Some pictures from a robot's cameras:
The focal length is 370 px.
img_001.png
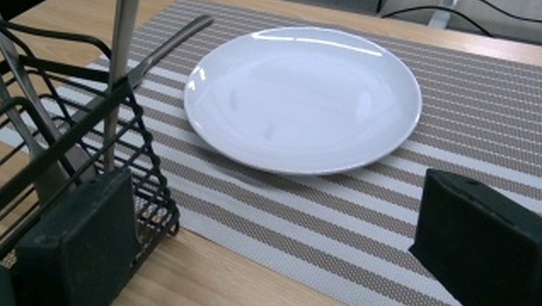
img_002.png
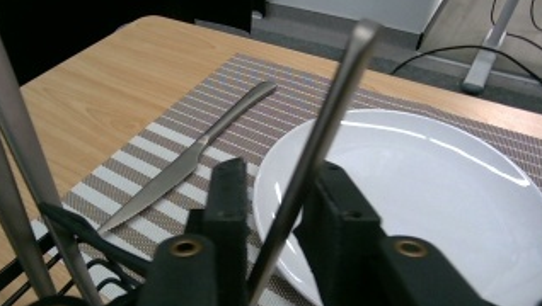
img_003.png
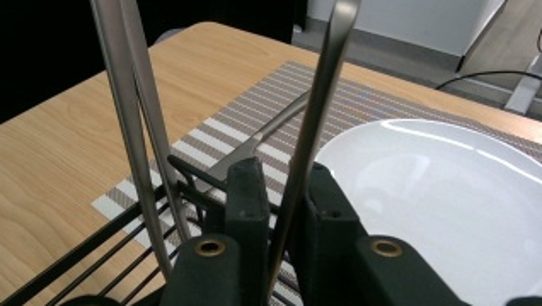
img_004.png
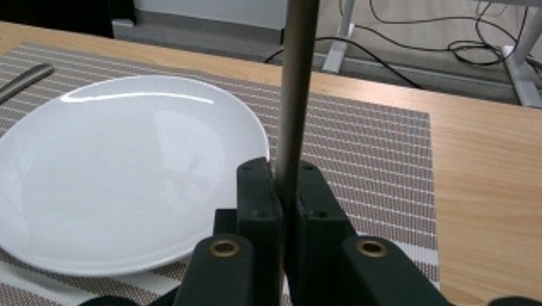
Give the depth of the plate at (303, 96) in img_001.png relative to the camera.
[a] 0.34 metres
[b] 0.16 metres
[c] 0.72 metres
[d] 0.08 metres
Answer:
a
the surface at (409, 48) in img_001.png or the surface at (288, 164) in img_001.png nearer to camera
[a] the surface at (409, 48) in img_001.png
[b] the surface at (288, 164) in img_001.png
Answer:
b
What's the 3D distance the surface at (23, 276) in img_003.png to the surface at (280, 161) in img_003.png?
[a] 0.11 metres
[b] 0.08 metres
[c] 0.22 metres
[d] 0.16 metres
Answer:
c
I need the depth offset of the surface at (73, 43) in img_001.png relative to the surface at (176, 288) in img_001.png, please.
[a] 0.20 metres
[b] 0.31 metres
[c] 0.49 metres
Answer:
a
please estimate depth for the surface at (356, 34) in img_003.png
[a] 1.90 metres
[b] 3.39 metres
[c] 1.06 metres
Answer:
a
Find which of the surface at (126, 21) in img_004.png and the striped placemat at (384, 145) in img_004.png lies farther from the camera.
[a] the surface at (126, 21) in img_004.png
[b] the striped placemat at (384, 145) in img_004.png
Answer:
a
